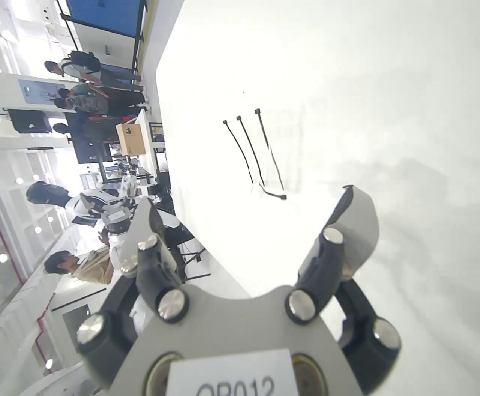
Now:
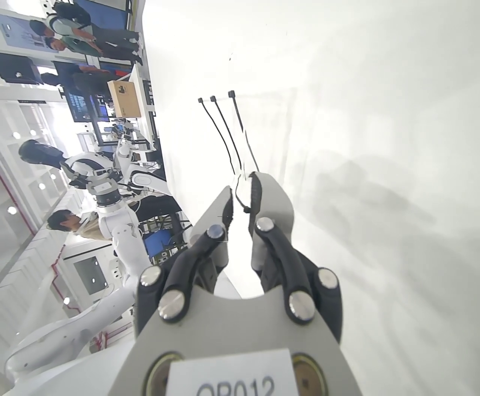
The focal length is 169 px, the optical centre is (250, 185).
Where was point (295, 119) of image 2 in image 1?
[315, 129]
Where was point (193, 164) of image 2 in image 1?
[208, 186]
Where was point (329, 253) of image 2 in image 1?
hidden
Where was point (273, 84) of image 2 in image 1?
[293, 105]
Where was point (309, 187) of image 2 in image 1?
[333, 181]
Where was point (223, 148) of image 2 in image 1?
[243, 165]
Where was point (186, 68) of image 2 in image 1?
[205, 105]
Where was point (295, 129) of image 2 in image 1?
[315, 136]
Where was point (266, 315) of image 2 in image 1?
on the gripper
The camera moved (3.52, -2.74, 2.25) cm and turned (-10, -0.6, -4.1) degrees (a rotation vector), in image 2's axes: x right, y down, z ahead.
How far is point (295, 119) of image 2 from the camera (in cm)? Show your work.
Match in image 1: (315, 129)
Lens distortion: small
Without the rotation = (315, 129) rotated by (10, 0.6, 4.1) degrees = (327, 99)
Disparity in x = 327 - 295 = 32 px
Pixels from centre = 327 - 250 = 77 px
Depth = (focal length * move right - pixels from centre * move ahead) / disparity = (169 * 3.52 - 77 * 2.25) / 32 = (594.88 - 173.25) / 32 = 421.63 / 32 = 13.2 cm
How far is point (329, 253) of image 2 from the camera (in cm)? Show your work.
Match in image 1: hidden, so can't triangulate
Depth: about 13.6 cm
